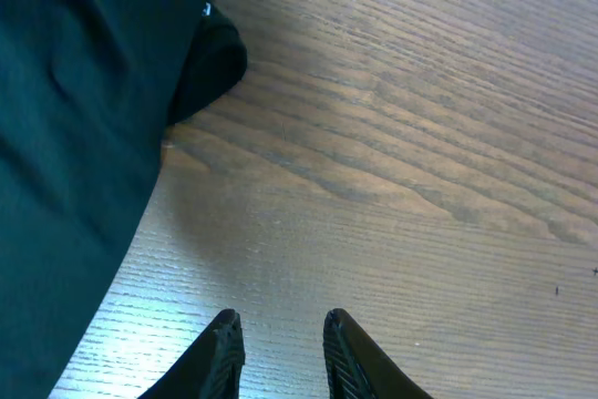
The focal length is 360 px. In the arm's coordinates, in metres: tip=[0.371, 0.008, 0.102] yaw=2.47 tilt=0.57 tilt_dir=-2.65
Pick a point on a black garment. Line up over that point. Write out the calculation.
Black garment: pixel (53, 71)
Spot straight below the gripper: (232, 271)
Gap right in the image ≈ -0.085 m
Gap up in the image ≈ 0.094 m
Image right, in the arm's axes = (cos(yaw), sin(yaw)) = (cos(2.47), sin(2.47)) = (-0.783, 0.622)
Image up, in the arm's axes = (-sin(yaw), cos(yaw)) = (-0.622, -0.783)
Move = gap right · image right + gap up · image up = -0.085 · (-0.783, 0.622) + 0.094 · (-0.622, -0.783) = (0.008, -0.126) m
Target = tip + move = (0.371, 0.008) + (0.008, -0.126) = (0.379, -0.118) m
Length of the move = √(0.008² + (-0.126)²) = 0.126 m
Lined up to begin with (within 0.02 m)? 0.126 ≥ 0.02, so no
